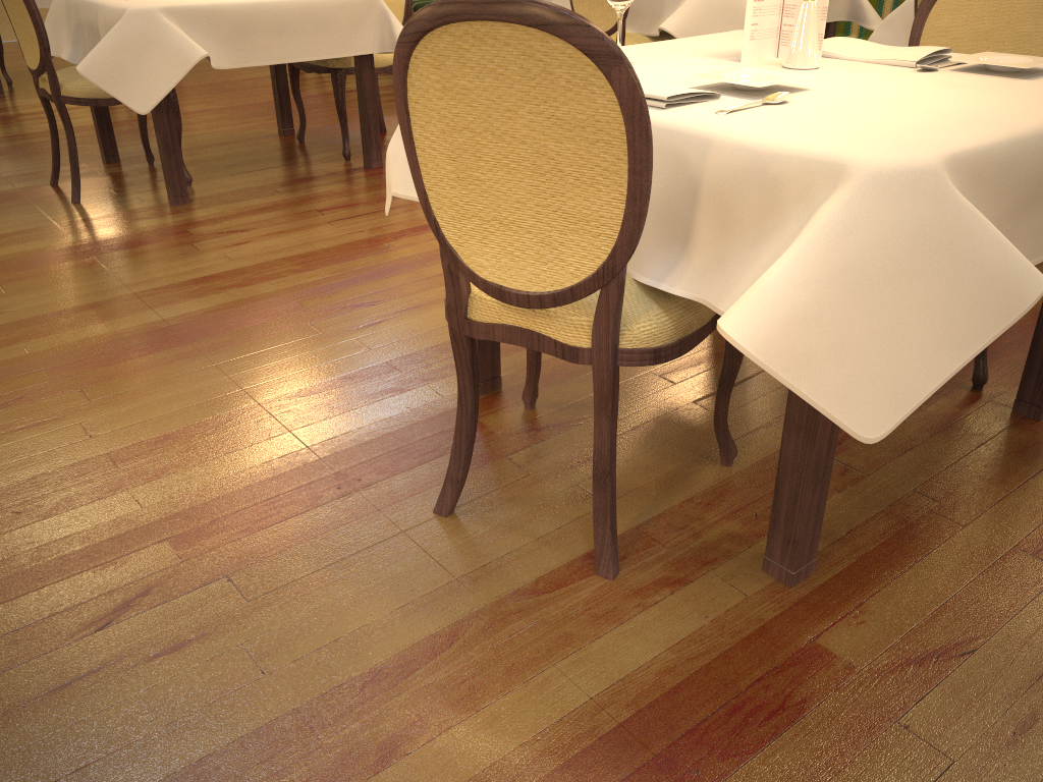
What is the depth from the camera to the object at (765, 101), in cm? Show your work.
Opposite edges: (716, 111), (787, 97)
Real span across the view ≈ 12.1 cm
Span in pixels = sqrt((787 - 716)^2 + (111 - 97)^2) = 72 px
Focal length ≈ 900 px
Depth = focal length * real span / span in pixels = 900 * 12.1 / 72 = 151.2 cm
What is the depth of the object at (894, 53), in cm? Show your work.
Opposite edges: (823, 46), (949, 59)
Real span across the view ≈ 27.8 cm
Span in pixels = sqrt((949 - 823)^2 + (59 - 46)^2) = 127 px
Depth = focal length * real span / span in pixels = 900 * 27.8 / 127 = 197.0 cm
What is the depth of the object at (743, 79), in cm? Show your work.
Opposite edges: (690, 77), (812, 82)
Real span across the view ≈ 22.6 cm
Span in pixels = sqrt((812 - 690)^2 + (82 - 77)^2) = 122 px
Depth = focal length * real span / span in pixels = 900 * 22.6 / 122 = 166.7 cm
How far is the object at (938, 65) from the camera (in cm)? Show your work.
Opposite edges: (918, 70), (963, 61)
Real span across the view ≈ 9.3 cm
Span in pixels = sqrt((963 - 918)^2 + (70 - 61)^2) = 46 px
Depth = focal length * real span / span in pixels = 900 * 9.3 / 46 = 182.0 cm
